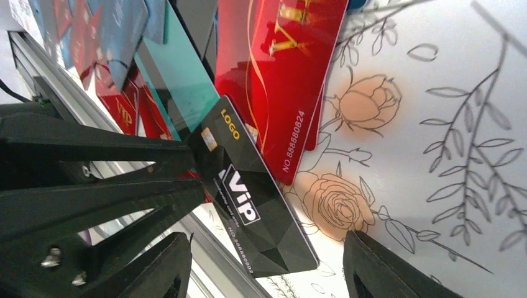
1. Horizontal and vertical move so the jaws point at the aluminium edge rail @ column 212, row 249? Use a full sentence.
Along its own axes, the gripper should go toward the aluminium edge rail @ column 212, row 249 by 3.7 cm to the left and 5.8 cm down.
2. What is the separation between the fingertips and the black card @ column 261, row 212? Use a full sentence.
The black card @ column 261, row 212 is located 3.1 cm from the end effector's fingertips.
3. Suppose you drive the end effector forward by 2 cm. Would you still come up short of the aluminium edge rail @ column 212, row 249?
Yes
